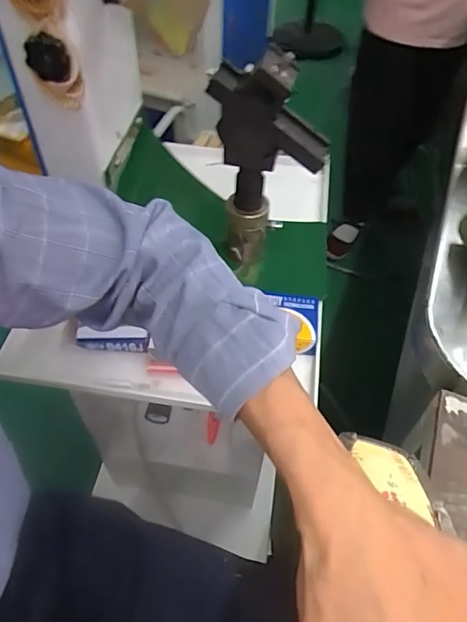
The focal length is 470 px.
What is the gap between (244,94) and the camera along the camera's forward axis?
482mm

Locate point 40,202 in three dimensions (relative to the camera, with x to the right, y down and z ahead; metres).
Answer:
(-0.114, -0.064, 0.279)

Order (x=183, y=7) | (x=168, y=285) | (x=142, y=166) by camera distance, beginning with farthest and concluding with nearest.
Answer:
(x=142, y=166) > (x=183, y=7) > (x=168, y=285)

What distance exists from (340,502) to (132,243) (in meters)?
0.203

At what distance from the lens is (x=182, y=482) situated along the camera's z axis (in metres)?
0.967

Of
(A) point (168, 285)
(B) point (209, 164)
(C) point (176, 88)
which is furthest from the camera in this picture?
(C) point (176, 88)

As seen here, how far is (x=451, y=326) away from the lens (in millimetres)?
522

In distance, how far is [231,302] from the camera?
12.21 inches

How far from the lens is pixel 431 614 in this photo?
0.806ft

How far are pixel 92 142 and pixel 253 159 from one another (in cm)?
18.4

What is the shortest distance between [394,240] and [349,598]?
4.413ft

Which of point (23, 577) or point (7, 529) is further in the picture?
point (23, 577)

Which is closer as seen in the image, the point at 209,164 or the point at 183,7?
the point at 183,7

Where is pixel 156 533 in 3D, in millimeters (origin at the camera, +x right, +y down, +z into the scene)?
(-89, 258, 550)

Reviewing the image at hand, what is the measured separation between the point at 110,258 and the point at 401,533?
241mm

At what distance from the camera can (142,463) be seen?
0.875 m

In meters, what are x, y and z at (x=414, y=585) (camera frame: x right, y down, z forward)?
(0.095, 0.144, 0.249)

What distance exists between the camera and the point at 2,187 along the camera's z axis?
0.271 meters

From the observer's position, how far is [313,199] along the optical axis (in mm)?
852

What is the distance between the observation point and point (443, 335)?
512 millimetres

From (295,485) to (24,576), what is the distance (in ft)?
1.131

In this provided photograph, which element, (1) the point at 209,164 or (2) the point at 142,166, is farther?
(1) the point at 209,164

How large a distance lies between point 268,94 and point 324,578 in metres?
0.420
